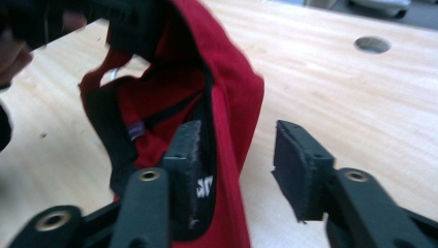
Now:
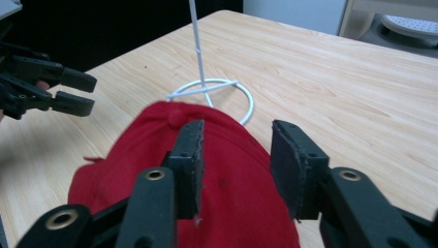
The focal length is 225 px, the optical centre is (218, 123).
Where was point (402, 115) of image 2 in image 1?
[317, 63]
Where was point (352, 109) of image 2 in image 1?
[277, 61]
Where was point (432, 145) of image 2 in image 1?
[333, 85]
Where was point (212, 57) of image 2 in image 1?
hidden
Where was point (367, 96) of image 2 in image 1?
[292, 51]
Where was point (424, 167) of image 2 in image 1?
[322, 102]
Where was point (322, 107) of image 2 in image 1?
[252, 62]
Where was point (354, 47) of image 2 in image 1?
[291, 10]
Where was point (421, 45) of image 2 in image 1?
[383, 15]
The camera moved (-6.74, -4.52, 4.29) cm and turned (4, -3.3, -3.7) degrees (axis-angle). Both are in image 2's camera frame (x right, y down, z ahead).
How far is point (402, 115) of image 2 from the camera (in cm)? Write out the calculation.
Same point in image 1: (317, 63)
Lens distortion: small
Without the rotation = (317, 63) rotated by (-4, 3.3, 3.7) degrees = (334, 85)
Disparity in x = 334 - 402 = -68 px
Pixels from centre = 334 - 218 = 116 px
Depth = (focal length · move right - pixels from centre · move ahead) / disparity = (225 · (-6.74) - 116 · 4.29) / (-68) = (-1516.5 - 497.64) / (-68) = -2014.14 / (-68) = 29.6 cm
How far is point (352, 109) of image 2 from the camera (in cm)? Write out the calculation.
Same point in image 1: (277, 61)
Lens distortion: small
Without the rotation = (277, 61) rotated by (-4, 3.3, 3.7) degrees = (293, 81)
Disparity in x = 293 - 352 = -59 px
Pixels from centre = 293 - 218 = 75 px
Depth = (focal length · move right - pixels from centre · move ahead) / disparity = (225 · (-6.74) - 75 · 4.29) / (-59) = (-1516.5 - 321.75) / (-59) = -1838.25 / (-59) = 31.2 cm
